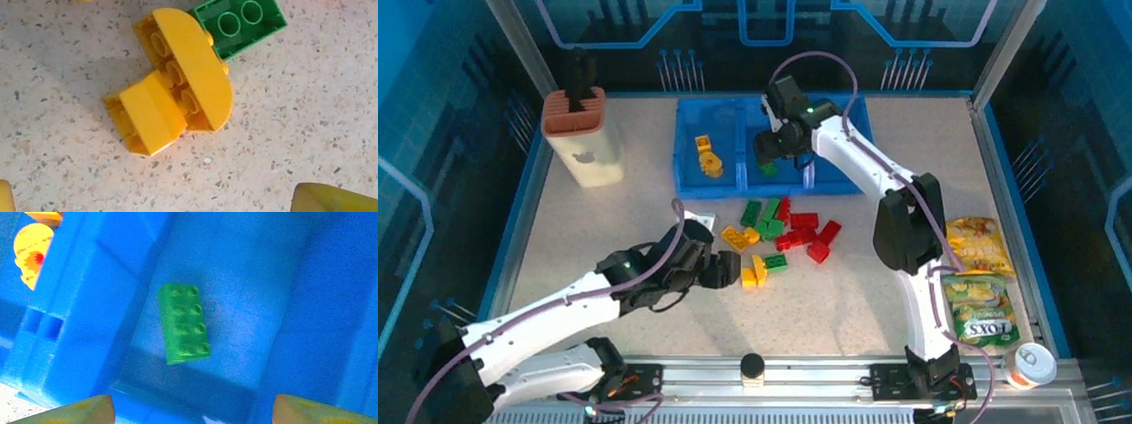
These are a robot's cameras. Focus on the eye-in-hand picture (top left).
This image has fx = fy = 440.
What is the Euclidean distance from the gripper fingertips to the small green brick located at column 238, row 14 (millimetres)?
154
